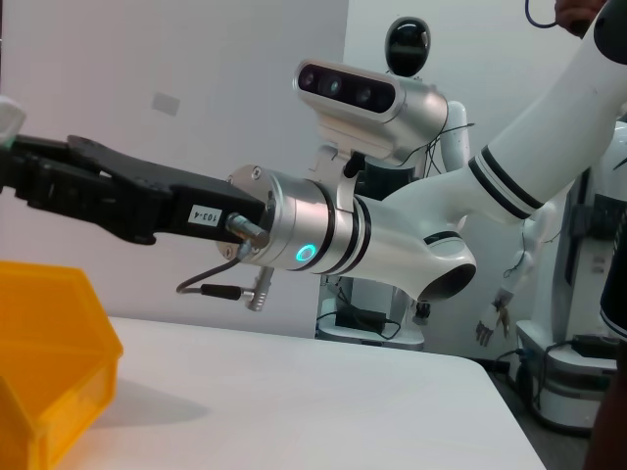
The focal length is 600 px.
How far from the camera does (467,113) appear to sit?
8.888ft

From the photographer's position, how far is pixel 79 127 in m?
0.71

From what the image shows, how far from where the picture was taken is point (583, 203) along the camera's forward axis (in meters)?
2.42

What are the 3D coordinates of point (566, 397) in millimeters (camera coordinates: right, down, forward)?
(987, 609, 2292)

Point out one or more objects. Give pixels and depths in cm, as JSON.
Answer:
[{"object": "trash can", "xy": [48, 344], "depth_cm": 45.1}]

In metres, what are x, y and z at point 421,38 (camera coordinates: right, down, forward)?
(0.384, -0.666, 2.011)

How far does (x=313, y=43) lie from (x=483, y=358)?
2517 mm

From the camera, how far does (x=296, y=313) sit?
737 mm

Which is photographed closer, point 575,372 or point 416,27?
point 416,27

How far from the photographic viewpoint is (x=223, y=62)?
0.69 metres

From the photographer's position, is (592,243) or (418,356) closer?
(418,356)

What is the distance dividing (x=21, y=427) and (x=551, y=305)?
8.325 ft

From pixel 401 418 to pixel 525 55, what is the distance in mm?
2502

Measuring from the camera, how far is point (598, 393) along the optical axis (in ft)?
7.48

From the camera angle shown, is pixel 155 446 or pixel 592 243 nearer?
pixel 155 446

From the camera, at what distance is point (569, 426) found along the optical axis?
2296 mm

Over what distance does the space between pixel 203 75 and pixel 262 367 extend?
34.0 cm

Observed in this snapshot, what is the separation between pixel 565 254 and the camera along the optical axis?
247.9 centimetres
